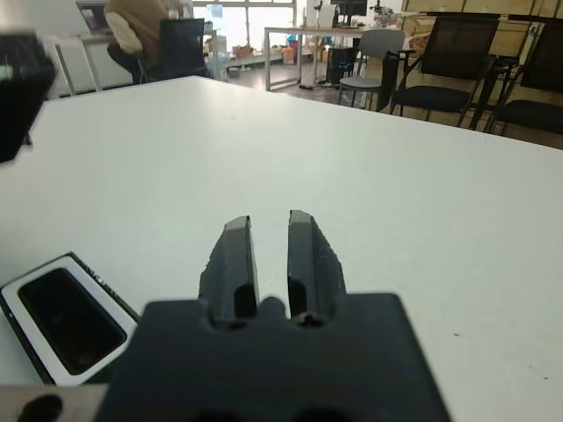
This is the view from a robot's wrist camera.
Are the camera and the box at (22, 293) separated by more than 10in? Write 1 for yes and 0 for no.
0
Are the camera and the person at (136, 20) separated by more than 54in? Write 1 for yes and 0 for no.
1
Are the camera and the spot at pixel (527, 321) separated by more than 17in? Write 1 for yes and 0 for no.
0
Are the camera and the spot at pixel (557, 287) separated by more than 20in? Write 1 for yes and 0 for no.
0
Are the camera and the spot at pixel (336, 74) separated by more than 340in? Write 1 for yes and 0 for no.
0
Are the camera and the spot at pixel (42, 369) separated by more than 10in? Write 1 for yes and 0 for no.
0
